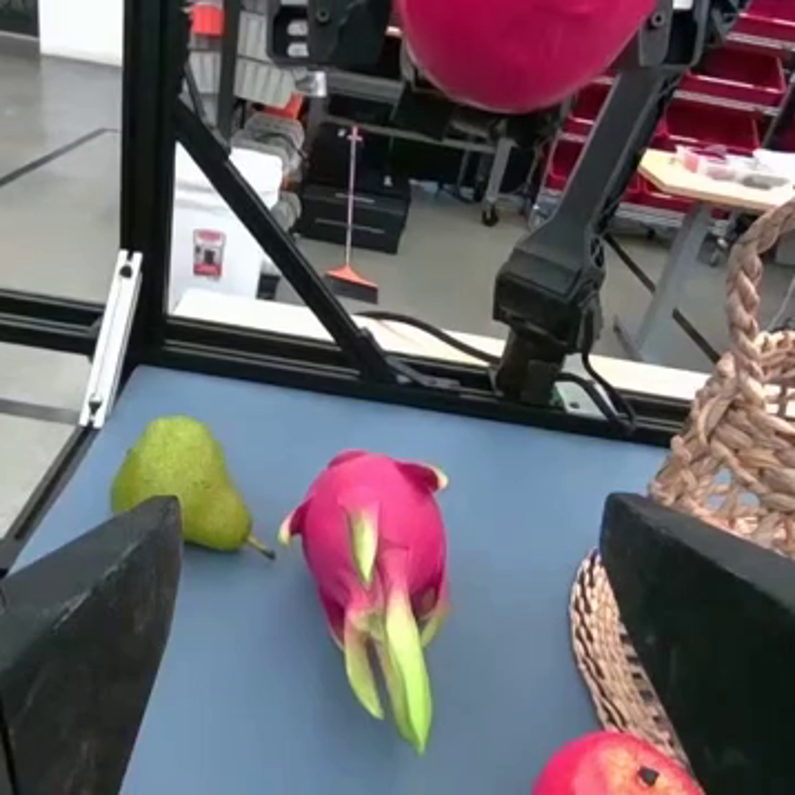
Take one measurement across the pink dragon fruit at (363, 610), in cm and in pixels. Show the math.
Real size ≈ 14.4 cm
Endpoints: (363, 451), (363, 705)
Size in the image = 705 - 451 = 254 px
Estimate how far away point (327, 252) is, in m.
3.277
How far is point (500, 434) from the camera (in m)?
0.638
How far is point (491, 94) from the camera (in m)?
0.225
